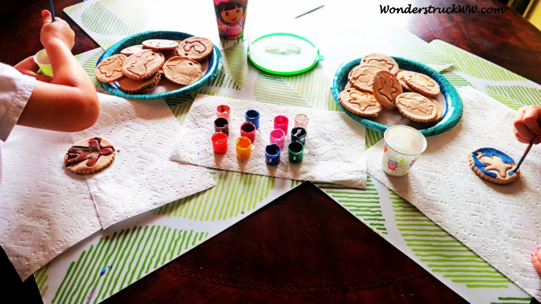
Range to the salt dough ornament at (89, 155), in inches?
23.4
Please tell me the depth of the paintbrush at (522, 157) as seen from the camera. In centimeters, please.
57.8
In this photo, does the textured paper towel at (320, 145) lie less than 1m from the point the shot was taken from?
Yes.
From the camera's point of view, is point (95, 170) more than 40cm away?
Yes.
